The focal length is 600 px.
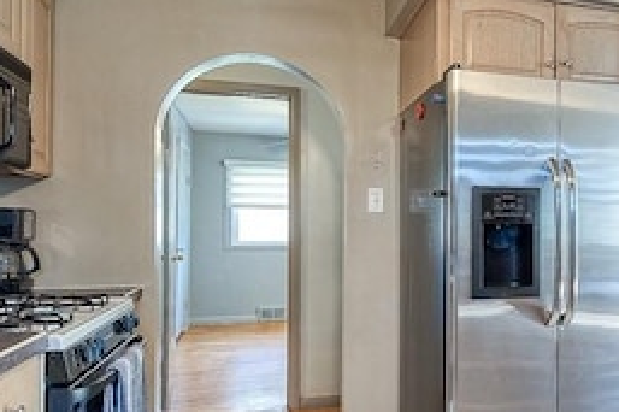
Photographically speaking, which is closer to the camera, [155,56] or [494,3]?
[494,3]

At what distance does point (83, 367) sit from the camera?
1796 millimetres

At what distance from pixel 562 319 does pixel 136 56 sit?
6.99ft

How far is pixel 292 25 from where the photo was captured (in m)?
2.92

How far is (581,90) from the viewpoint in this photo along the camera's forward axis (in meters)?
2.10

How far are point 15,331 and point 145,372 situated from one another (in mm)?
1094

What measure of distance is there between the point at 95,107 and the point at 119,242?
588 millimetres

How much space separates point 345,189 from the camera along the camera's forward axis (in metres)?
2.91

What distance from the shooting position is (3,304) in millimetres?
2266

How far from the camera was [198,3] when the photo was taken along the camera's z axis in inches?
114

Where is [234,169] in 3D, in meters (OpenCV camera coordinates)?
(-0.80, -0.44, 7.86)

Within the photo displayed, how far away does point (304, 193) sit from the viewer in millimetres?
3791

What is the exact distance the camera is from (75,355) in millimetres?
1752

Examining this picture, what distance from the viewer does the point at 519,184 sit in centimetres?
207

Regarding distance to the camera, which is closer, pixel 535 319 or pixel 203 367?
pixel 535 319

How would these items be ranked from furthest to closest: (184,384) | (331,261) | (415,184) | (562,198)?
(184,384), (331,261), (415,184), (562,198)

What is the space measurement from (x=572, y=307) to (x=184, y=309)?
5530mm

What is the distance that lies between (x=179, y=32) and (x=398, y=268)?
4.80 ft

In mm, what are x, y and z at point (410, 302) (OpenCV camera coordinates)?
(483, 440, 2668)

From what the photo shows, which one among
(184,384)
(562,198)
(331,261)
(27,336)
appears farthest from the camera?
(184,384)

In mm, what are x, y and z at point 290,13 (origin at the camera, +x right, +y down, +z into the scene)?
(-48, -906, 2924)

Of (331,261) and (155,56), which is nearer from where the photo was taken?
(155,56)

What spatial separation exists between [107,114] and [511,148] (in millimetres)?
1759
